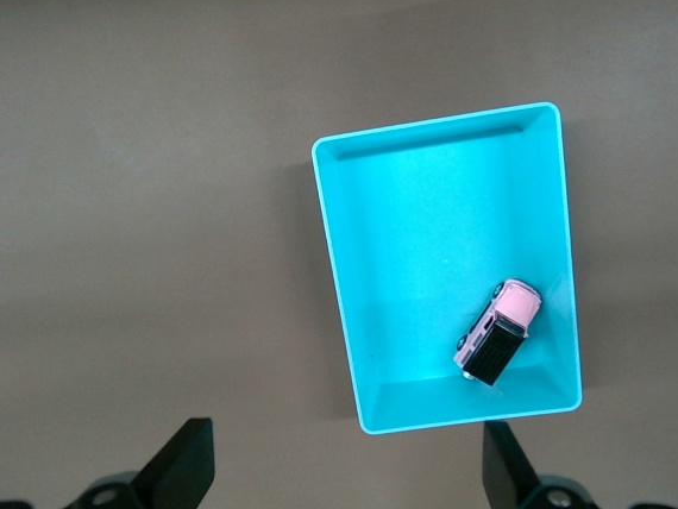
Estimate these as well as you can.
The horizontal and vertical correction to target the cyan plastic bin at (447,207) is 9cm right and 8cm up.
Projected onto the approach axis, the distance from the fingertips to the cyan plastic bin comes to 41cm.
